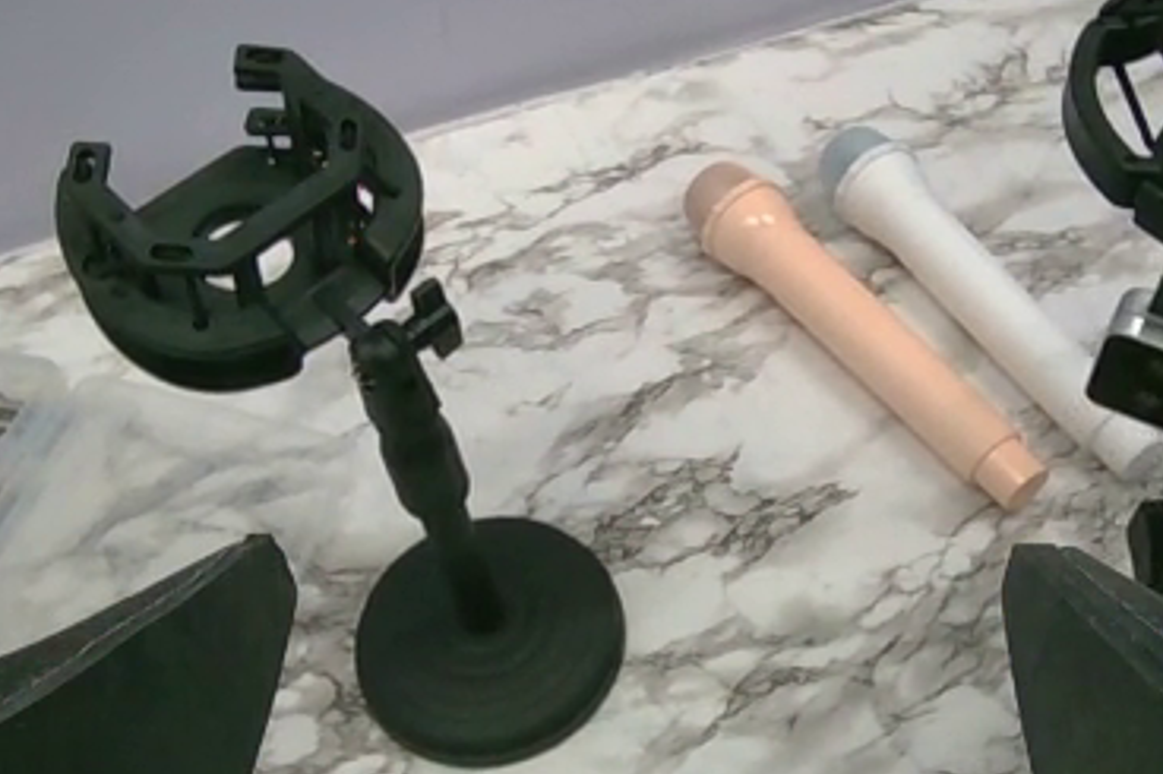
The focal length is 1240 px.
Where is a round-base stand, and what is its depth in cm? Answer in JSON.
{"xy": [462, 693], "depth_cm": 48.0}
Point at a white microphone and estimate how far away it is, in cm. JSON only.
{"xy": [876, 184], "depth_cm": 62.0}
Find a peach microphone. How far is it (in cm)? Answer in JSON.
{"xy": [744, 219], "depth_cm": 60.5}
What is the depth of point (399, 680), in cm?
48.6
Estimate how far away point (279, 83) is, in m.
0.375
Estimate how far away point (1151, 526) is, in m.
0.412
